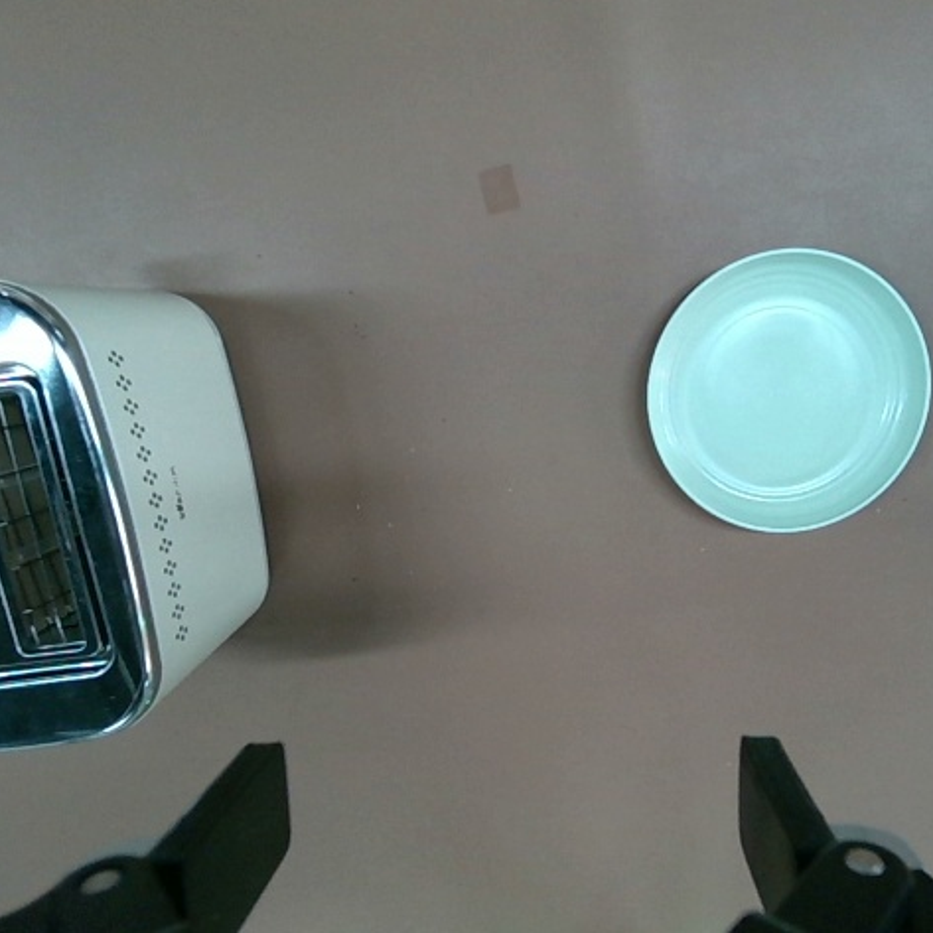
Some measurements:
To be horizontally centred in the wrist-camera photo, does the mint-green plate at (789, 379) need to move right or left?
left
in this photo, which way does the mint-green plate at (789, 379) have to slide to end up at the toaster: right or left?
left
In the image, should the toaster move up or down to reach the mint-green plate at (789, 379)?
up
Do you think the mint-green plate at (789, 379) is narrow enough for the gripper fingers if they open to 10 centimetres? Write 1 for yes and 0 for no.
0
